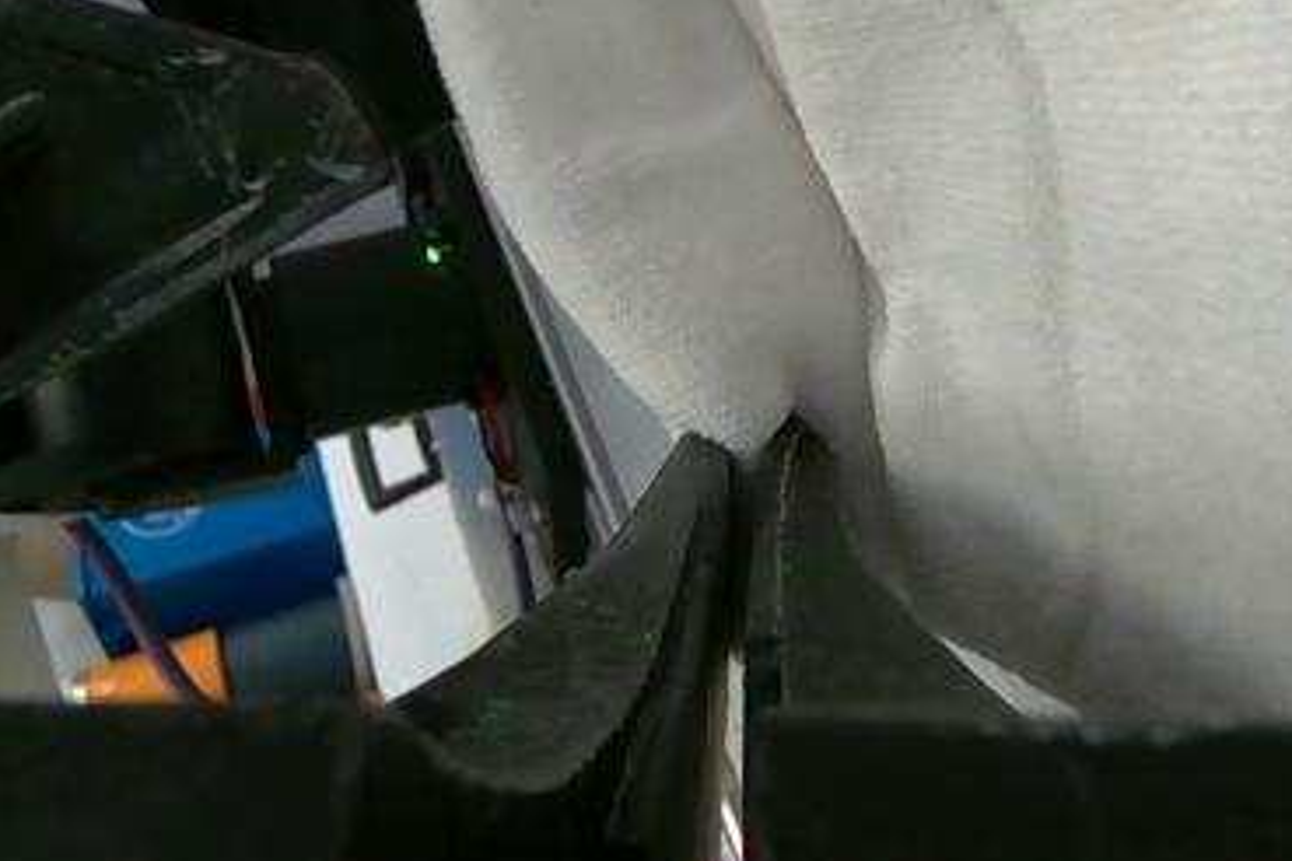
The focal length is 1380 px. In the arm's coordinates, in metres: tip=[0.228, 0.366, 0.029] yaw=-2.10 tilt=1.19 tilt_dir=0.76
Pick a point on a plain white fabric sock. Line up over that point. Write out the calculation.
Plain white fabric sock: pixel (1248, 68)
Spot straight below the gripper: (871, 430)
Offset right in the picture: about 0.046 m
Offset up in the picture: about 0.064 m
Picture right, in the arm's axes = (cos(yaw), sin(yaw)) = (cos(-2.10), sin(-2.10)) = (-0.505, -0.863)
Picture up, in the arm's axes = (-sin(yaw), cos(yaw)) = (0.863, -0.505)
Move = offset right * picture right + offset up * picture up = 0.046 * (-0.505, -0.863) + 0.064 * (0.863, -0.505) = (0.032, -0.072) m
New position = tip + move = (0.228, 0.366) + (0.032, -0.072) = (0.260, 0.294) m
Distance to move = sqrt(0.032^2 + (-0.072)^2) = 0.079 m
Lined up before moving (within 0.02 m)? 0.079 >= 0.02, so no
